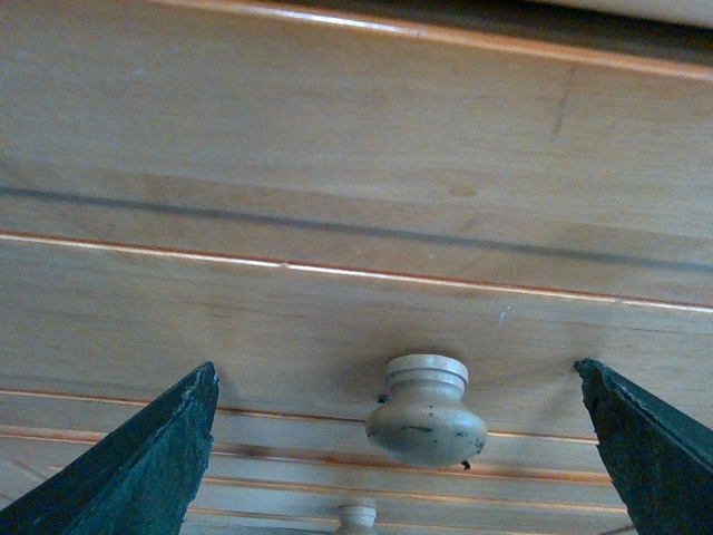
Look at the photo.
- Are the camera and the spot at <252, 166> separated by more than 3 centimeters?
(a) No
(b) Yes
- (b)
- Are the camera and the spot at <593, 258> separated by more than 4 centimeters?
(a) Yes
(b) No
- (a)
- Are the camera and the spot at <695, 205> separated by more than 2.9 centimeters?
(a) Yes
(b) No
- (a)
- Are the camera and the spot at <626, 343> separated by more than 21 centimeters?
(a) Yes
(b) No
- (b)
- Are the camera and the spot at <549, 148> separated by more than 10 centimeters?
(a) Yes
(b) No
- (b)
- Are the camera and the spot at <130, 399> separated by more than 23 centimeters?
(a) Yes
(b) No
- (b)
